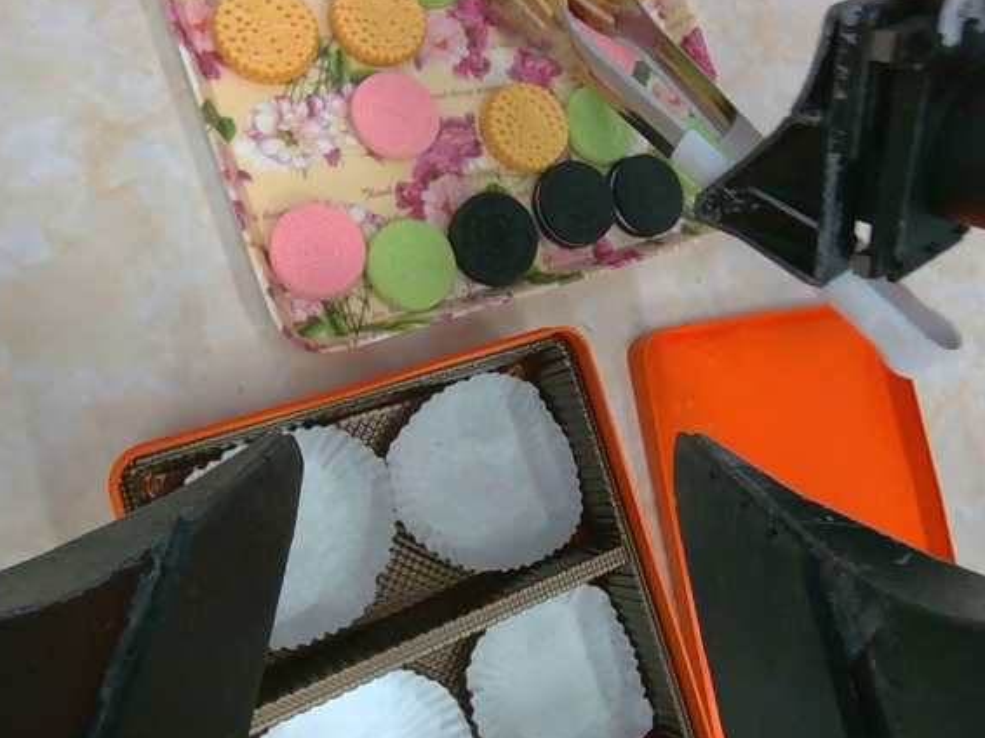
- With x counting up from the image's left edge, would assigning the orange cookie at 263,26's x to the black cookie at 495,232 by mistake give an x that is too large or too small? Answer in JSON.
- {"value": "too small"}
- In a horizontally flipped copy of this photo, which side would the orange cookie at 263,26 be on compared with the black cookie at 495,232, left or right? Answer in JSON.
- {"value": "right"}
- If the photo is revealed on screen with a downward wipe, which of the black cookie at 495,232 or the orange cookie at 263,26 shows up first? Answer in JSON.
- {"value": "the orange cookie"}
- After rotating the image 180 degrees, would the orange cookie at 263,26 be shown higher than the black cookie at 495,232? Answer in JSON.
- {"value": "no"}
